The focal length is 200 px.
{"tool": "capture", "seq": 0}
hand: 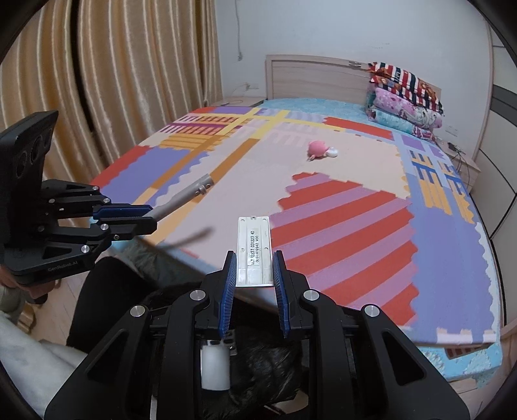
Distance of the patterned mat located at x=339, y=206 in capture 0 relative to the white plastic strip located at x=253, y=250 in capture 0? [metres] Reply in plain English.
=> A string stretched from the white plastic strip located at x=253, y=250 in capture 0 to the patterned mat located at x=339, y=206 in capture 0 would measure 0.149 meters.
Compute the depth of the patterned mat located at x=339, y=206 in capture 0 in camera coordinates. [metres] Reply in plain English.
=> The patterned mat located at x=339, y=206 in capture 0 is at a depth of 0.232 meters.
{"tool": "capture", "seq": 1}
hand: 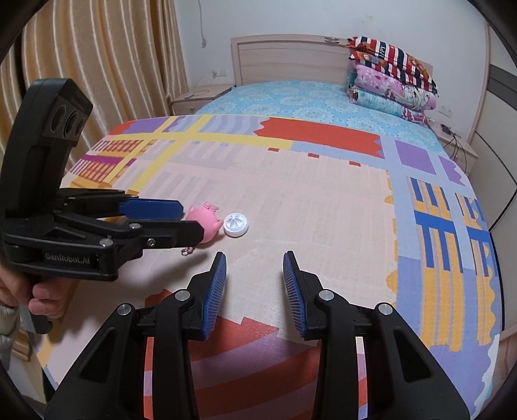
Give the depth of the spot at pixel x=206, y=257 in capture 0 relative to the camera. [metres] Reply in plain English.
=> Measured from the camera, the spot at pixel x=206, y=257 in capture 0 is 0.192 meters away.
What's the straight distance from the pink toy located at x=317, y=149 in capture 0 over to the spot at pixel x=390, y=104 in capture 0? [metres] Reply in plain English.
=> The segment joining the pink toy located at x=317, y=149 in capture 0 and the spot at pixel x=390, y=104 in capture 0 has a length of 1.339 meters.
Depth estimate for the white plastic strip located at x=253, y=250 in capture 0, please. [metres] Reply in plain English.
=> The distance between the camera and the white plastic strip located at x=253, y=250 in capture 0 comes out to 0.130 meters.
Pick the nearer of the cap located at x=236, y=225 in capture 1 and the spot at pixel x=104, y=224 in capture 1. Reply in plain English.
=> Comparing how far the cap located at x=236, y=225 in capture 1 and the spot at pixel x=104, y=224 in capture 1 are from the camera, the nearer is the spot at pixel x=104, y=224 in capture 1.
